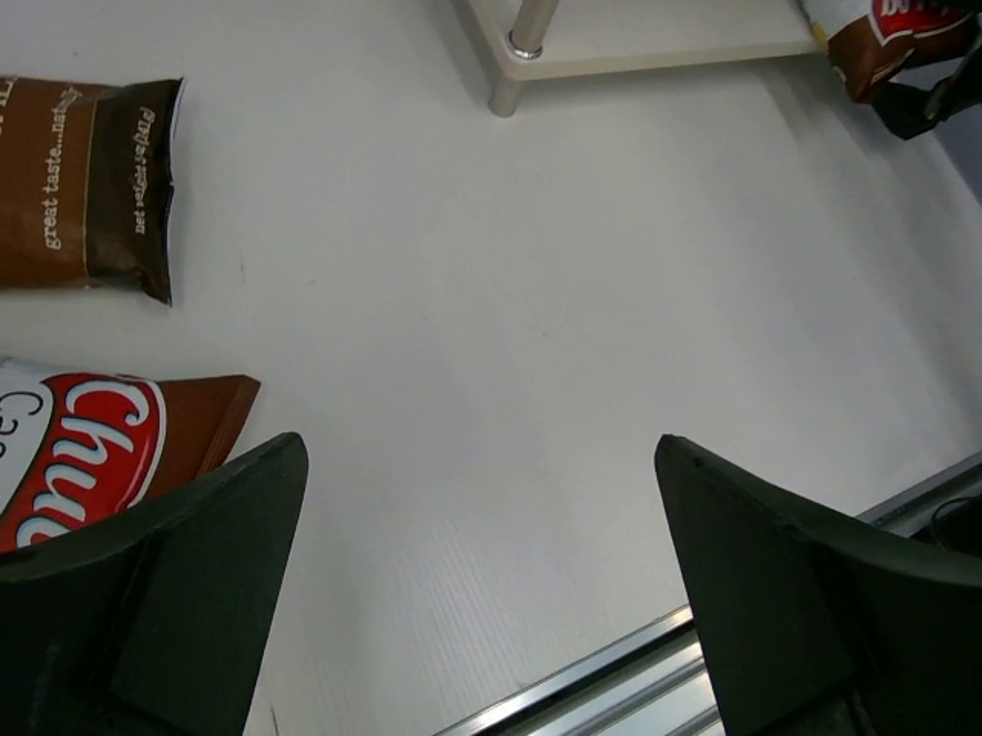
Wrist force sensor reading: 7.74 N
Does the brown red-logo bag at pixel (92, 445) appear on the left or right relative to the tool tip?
Left.
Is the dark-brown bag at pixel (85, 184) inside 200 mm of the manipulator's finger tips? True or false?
False.
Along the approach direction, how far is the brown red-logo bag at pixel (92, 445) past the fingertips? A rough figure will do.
Approximately 77 mm.
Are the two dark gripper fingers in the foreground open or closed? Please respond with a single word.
Open
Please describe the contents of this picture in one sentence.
Two dark gripper fingers extend over a pale surface with brown packets on the left, while part of a light-coloured stand with a metal post and another brown, white and red packet appear along the top.
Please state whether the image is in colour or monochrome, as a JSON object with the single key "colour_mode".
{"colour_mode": "colour"}
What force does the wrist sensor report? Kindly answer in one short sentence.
The wrist force sensor reports 7.74 N.
